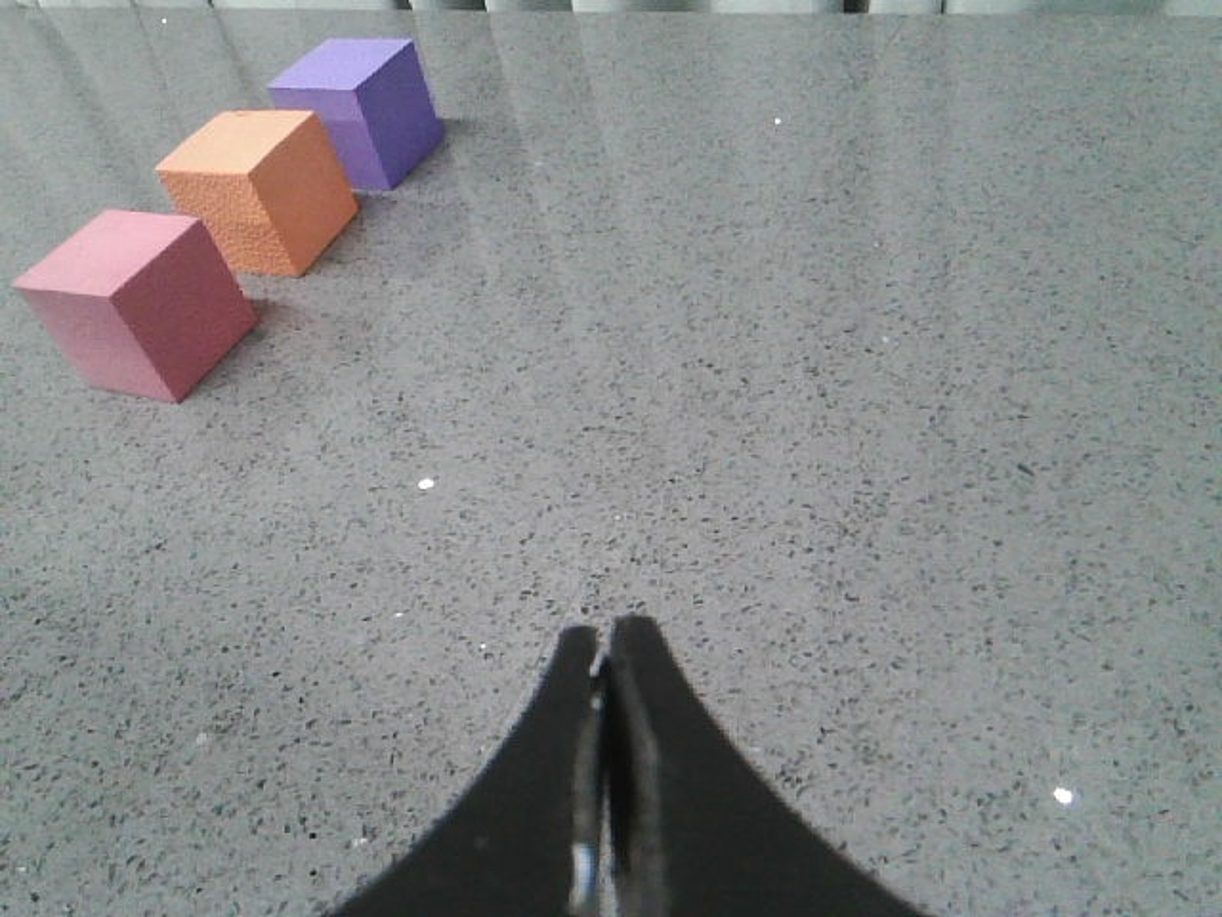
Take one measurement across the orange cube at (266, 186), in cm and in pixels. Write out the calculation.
Actual size ~ 8.4 cm
Edges: (211, 121), (321, 250)
Apparent size = sqrt((321 - 211)**2 + (250 - 121)**2) = 170 px
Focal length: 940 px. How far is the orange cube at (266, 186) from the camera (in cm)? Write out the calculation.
Depth = focal length * actual size / apparent size = 940 * 8.4 / 170 = 46.4 cm
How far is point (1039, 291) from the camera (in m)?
0.38
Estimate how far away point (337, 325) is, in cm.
44.5
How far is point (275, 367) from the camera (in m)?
0.43
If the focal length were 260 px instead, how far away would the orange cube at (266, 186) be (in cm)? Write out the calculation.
Depth = focal length * actual size / apparent size = 260 * 8.4 / 170 = 12.8 cm
